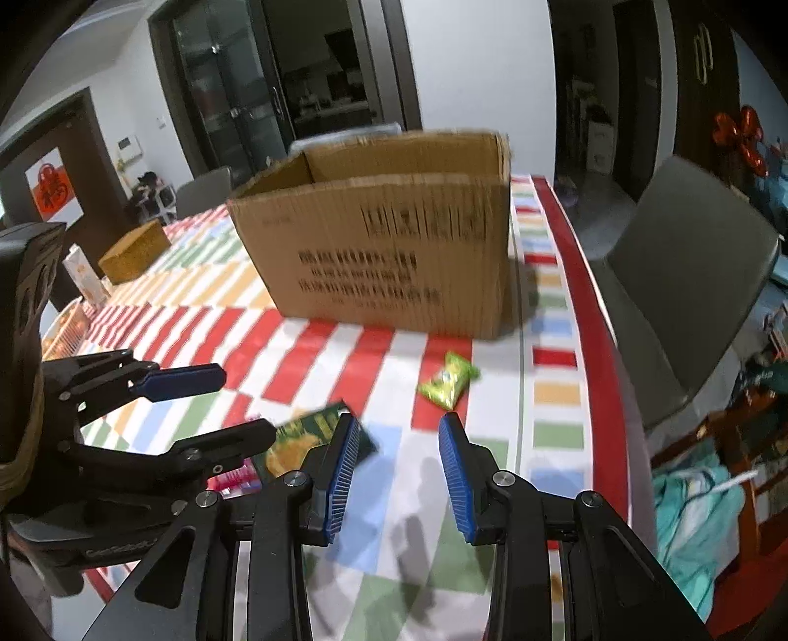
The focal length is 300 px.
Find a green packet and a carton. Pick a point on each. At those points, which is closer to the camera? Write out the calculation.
Green packet: pixel (447, 386), depth: about 22.8 cm
Carton: pixel (392, 232), depth: about 19.8 cm
Compare the depths: 19.8 < 22.8
Answer: carton
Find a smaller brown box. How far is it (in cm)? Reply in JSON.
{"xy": [146, 236], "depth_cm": 56.5}
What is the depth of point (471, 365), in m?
0.236
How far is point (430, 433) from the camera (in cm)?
21.7
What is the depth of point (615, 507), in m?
0.147
